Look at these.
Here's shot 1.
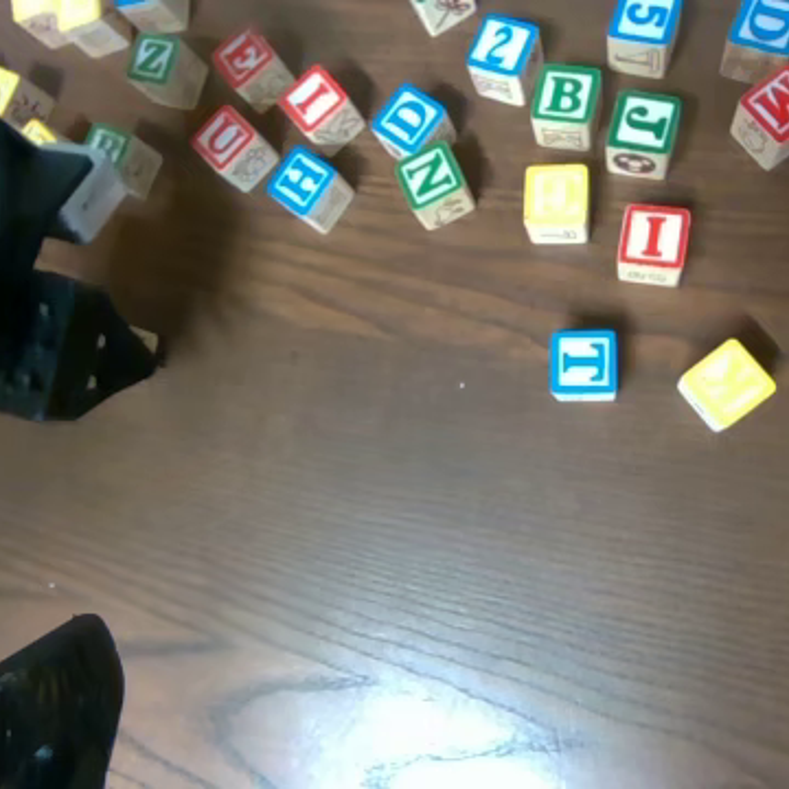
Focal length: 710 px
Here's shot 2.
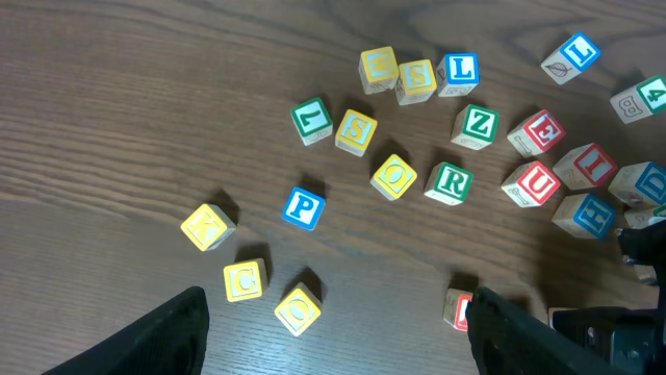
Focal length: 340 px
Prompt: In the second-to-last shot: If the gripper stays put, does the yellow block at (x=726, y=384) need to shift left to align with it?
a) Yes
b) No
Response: a

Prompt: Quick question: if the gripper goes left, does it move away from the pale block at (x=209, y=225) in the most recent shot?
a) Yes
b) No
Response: b

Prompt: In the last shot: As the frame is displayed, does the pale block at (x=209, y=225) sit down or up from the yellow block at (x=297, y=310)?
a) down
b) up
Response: b

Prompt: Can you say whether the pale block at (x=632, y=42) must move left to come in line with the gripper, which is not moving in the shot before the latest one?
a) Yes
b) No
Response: a

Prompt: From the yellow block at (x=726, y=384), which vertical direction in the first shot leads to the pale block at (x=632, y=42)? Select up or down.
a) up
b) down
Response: a

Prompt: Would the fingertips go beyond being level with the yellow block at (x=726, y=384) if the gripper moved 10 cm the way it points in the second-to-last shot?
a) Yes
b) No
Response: b

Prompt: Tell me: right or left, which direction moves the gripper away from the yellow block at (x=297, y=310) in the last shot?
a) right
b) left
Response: a

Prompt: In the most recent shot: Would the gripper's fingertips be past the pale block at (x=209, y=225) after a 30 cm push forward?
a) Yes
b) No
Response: a

